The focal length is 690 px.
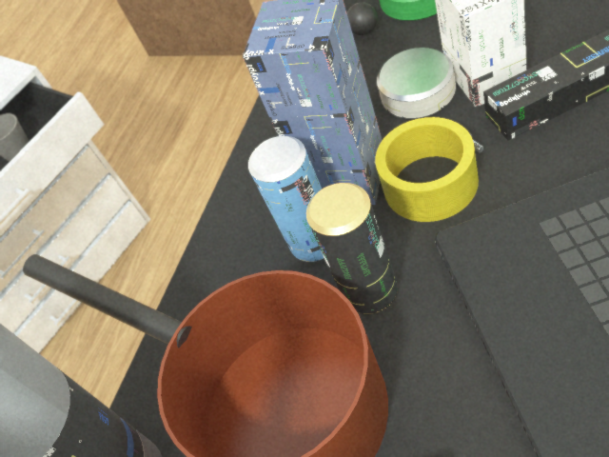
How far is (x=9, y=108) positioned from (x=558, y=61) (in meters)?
1.297

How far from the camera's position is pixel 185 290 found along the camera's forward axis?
71.7cm

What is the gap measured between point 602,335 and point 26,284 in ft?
4.673

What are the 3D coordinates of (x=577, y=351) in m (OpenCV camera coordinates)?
(0.218, 0.098, 0.552)

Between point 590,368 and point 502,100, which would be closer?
point 590,368

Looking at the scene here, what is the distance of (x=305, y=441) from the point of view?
579 mm

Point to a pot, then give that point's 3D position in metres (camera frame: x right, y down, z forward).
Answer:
[255, 366], at (-0.045, 0.127, 0.636)

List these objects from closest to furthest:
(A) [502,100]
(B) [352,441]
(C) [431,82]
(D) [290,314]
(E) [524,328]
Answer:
1. (B) [352,441]
2. (E) [524,328]
3. (D) [290,314]
4. (A) [502,100]
5. (C) [431,82]

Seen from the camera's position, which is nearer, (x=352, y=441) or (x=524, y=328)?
(x=352, y=441)

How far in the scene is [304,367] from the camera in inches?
24.46

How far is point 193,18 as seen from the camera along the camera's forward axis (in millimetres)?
2200

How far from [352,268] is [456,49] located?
30.0 cm

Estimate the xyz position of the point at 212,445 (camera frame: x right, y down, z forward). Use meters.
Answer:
(-0.080, 0.188, 0.601)

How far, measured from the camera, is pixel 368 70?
840 millimetres

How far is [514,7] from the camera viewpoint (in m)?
0.671

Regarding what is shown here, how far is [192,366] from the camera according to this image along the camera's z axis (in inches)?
23.40

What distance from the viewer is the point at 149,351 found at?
684 millimetres

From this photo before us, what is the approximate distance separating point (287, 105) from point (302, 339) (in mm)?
214
